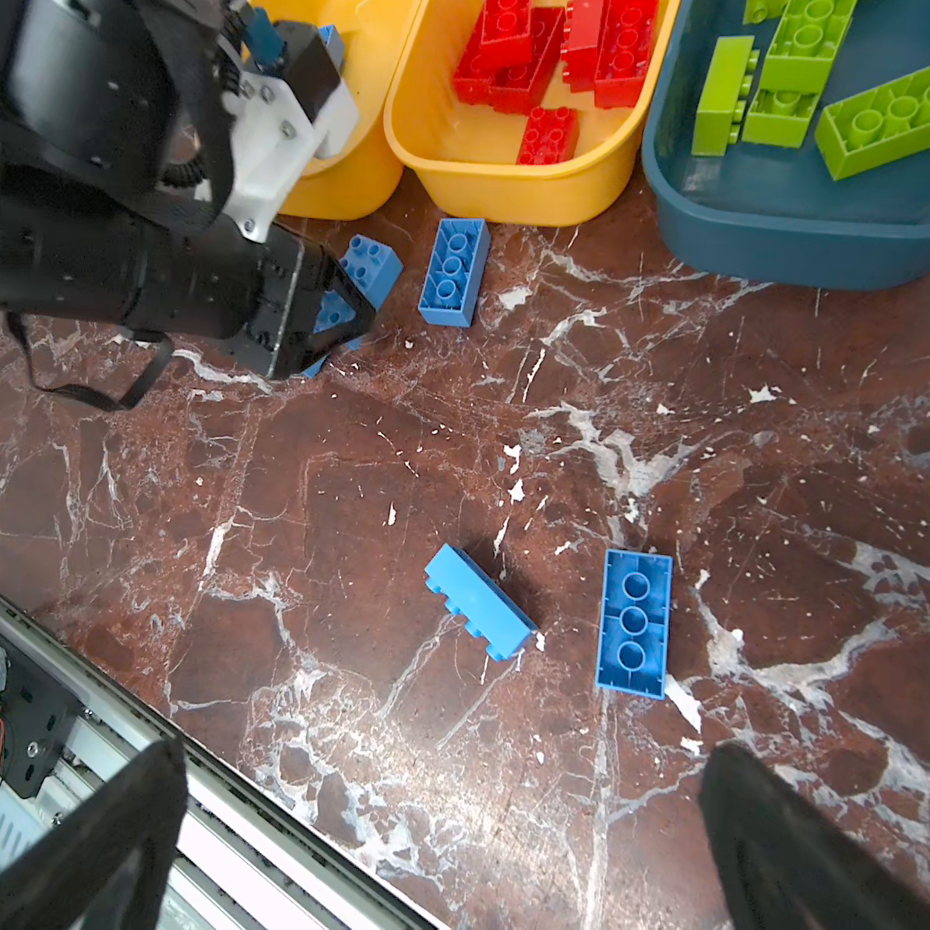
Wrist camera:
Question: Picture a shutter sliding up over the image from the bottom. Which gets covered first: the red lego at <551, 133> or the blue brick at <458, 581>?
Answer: The blue brick.

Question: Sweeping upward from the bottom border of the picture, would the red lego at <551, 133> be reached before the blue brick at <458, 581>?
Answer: No.

